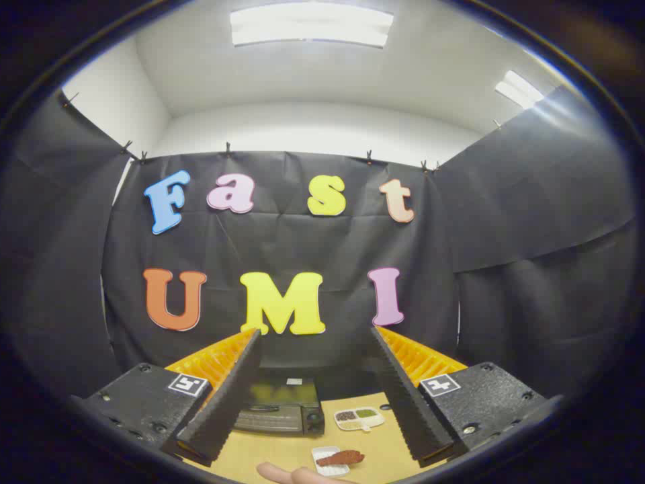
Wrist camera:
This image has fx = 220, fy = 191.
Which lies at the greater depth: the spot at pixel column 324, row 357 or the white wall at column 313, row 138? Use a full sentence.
Of the spot at pixel column 324, row 357 and the white wall at column 313, row 138, the one sitting further away is the white wall at column 313, row 138.
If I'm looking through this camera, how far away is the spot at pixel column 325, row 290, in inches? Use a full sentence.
Looking through the camera, the spot at pixel column 325, row 290 is about 37.4 inches away.
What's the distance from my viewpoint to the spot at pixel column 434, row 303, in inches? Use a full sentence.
The z-distance from the camera to the spot at pixel column 434, row 303 is 38.1 inches.
